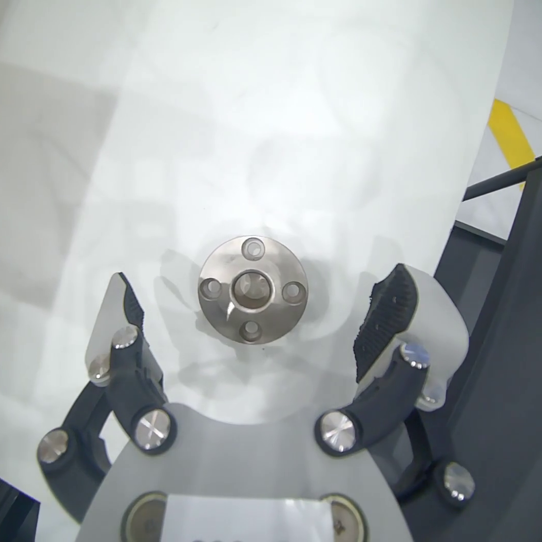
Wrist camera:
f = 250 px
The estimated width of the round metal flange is 5.6 cm.
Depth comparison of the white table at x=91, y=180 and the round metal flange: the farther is the white table.
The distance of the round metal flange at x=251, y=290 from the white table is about 12.4 cm.
